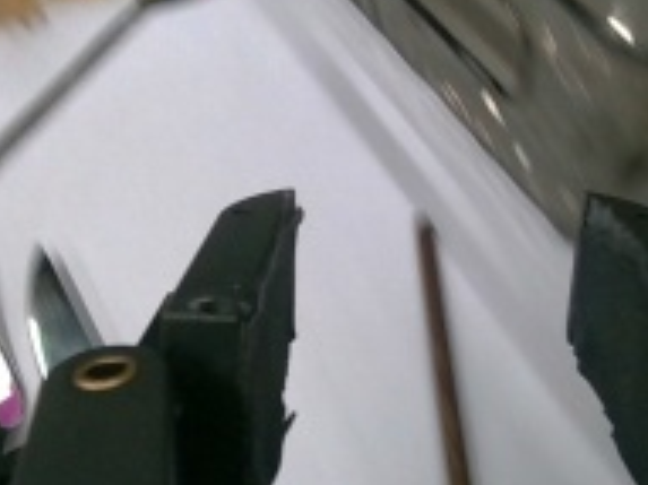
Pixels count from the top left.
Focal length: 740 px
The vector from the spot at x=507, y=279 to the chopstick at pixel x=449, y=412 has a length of 40 mm.
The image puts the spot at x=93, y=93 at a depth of 256 mm.
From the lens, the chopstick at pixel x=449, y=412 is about 184 mm away.
